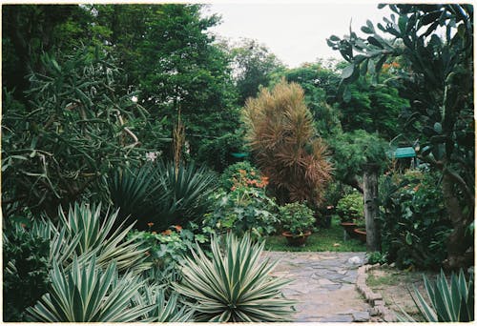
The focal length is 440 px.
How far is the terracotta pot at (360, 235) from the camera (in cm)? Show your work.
Endpoints: (362, 228), (362, 242)
True span ≈ 26.3 cm
Span in pixels = 242 − 228 = 14 px
Depth = focal length × true span / span in pixels = 440 × 26.3 / 14 = 826.6 cm
